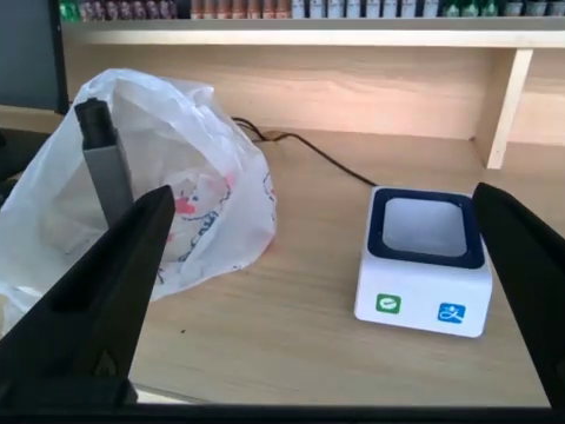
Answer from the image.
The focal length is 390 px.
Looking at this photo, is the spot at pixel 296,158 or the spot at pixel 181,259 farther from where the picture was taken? the spot at pixel 296,158
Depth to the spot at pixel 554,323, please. approximately 7.9 cm
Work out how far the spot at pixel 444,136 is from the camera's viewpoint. approximately 59.9 cm
